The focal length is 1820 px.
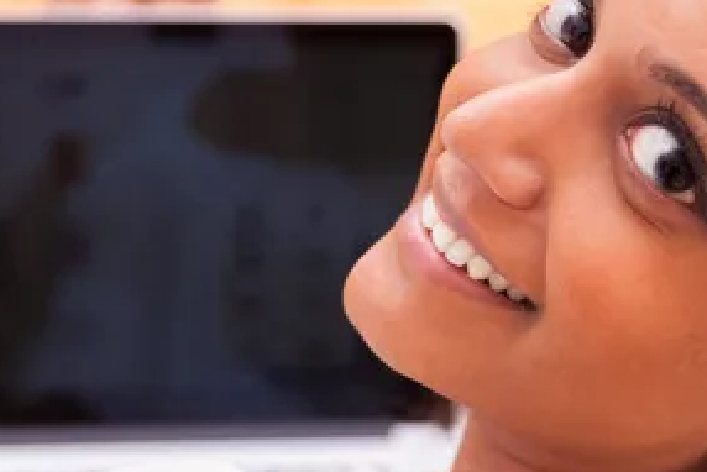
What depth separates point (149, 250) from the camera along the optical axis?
125cm

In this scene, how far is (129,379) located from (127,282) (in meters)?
0.07

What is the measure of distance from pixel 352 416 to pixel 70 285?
22 cm

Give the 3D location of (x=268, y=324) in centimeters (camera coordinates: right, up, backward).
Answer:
(-6, -6, -126)

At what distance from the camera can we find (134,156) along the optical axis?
1228 mm

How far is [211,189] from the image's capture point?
4.07 feet

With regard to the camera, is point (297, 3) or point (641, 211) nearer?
point (641, 211)

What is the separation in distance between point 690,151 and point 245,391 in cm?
68

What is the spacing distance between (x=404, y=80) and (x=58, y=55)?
0.75 ft

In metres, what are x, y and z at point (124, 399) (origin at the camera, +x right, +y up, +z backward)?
(-0.16, -0.11, -1.27)

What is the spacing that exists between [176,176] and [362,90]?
138 mm

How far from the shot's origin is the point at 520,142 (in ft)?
2.21

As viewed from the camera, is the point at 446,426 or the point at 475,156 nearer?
the point at 475,156

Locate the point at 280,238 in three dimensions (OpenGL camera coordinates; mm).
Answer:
(-50, -2, -1250)

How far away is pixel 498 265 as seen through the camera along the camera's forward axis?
0.69 m

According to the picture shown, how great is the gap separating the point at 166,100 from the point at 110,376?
0.66 ft

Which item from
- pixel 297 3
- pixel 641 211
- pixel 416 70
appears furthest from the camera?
pixel 297 3

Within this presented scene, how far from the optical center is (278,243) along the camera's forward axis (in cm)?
125

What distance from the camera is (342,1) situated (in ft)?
6.93

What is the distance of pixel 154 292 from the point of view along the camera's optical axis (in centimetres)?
126

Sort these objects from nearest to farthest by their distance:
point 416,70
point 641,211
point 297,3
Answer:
point 641,211, point 416,70, point 297,3

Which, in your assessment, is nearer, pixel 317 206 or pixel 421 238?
pixel 421 238

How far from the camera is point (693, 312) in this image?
65 centimetres
